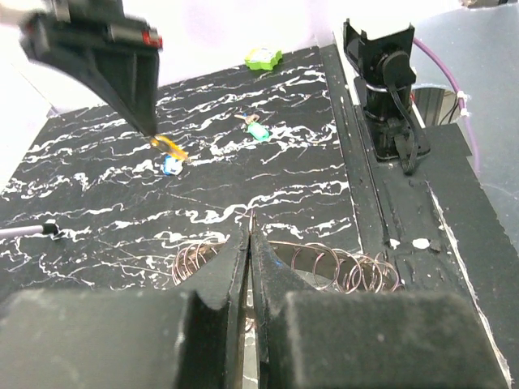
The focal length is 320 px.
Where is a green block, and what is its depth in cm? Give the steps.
Location: (260, 58)
Edges: (245, 59), (280, 59)
Span in the image = 280 − 245 = 35 px
Physical span ≈ 7.6 cm
Distance from the camera = focal length × physical span / span in the image = 320 × 7.6 / 35 = 69.5 cm
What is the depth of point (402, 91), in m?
0.426
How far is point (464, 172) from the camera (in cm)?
39.6
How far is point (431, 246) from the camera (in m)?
0.353
